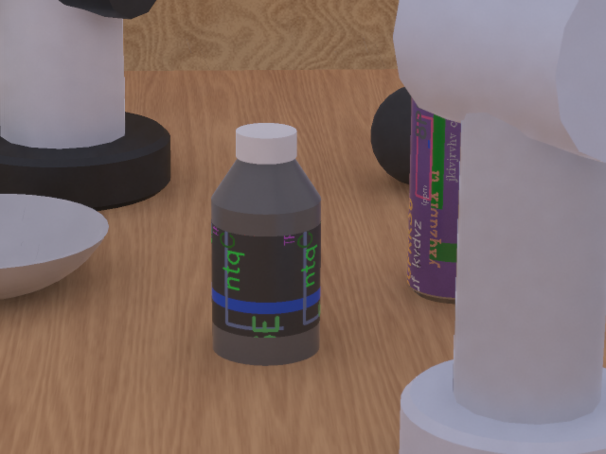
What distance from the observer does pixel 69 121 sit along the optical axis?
1207 mm

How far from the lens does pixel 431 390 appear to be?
84.0 cm

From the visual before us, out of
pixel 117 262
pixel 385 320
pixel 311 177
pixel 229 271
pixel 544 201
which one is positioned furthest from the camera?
pixel 311 177

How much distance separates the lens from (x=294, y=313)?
0.955 m

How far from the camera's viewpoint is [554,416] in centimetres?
80.5

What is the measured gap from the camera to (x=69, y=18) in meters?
1.188

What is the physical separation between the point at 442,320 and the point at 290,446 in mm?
182

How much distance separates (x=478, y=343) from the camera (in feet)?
2.640

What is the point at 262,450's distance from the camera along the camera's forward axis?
2.829 ft

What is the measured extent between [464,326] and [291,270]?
15.5 cm

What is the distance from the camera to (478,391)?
81.1 centimetres

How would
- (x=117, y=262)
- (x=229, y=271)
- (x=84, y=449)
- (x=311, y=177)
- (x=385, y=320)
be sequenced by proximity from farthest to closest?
(x=311, y=177) → (x=117, y=262) → (x=385, y=320) → (x=229, y=271) → (x=84, y=449)

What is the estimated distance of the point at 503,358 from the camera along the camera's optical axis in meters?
0.799

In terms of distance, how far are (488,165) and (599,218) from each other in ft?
0.171

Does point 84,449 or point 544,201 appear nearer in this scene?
point 544,201

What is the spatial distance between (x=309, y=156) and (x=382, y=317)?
319 mm

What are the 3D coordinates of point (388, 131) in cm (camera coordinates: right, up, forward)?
(5.5, 6.1, 123.1)

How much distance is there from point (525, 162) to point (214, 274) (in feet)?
0.782

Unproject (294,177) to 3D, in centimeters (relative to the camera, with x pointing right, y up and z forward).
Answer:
(-0.4, 2.4, 94.5)

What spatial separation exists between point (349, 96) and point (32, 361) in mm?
584

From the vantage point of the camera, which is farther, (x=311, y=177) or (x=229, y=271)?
(x=311, y=177)

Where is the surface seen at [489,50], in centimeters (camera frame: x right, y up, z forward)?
(7.3, 6.9, 75.4)

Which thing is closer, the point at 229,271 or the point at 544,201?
the point at 544,201
